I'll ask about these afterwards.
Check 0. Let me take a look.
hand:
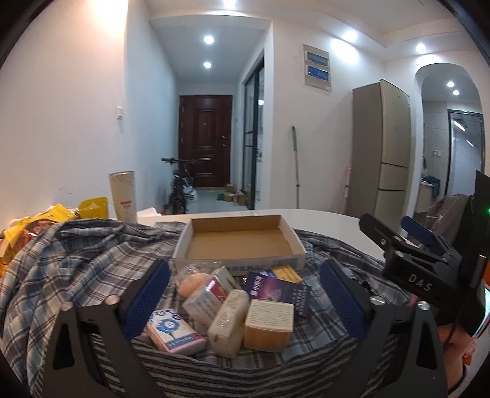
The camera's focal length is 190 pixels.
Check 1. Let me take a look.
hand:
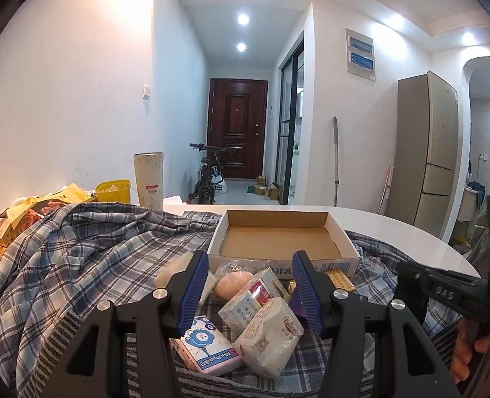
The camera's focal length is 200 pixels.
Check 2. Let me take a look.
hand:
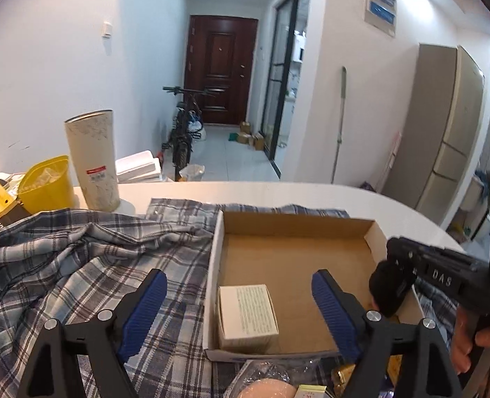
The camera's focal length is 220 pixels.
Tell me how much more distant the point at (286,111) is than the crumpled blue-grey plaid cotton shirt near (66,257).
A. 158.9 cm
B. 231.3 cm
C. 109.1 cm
B. 231.3 cm
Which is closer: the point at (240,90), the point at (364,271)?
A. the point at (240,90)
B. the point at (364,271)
B. the point at (364,271)
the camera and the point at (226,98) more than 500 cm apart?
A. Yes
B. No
B. No
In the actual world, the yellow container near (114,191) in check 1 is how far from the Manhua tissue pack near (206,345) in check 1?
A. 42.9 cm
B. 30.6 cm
A. 42.9 cm
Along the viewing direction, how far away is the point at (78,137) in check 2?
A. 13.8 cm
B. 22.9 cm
B. 22.9 cm
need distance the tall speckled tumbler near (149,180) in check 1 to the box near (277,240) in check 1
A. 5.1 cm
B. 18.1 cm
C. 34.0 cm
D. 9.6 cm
C. 34.0 cm
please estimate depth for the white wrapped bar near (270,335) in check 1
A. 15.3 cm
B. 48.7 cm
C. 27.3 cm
A. 15.3 cm
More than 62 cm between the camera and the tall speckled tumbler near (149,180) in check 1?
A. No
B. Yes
A. No
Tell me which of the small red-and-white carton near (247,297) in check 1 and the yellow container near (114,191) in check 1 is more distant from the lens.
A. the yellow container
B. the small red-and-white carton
A. the yellow container
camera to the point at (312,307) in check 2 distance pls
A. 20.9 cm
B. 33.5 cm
A. 20.9 cm
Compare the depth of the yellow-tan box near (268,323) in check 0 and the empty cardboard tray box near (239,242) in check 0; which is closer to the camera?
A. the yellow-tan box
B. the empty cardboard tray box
A. the yellow-tan box
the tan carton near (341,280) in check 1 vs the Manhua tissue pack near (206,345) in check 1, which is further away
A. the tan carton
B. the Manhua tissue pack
A. the tan carton
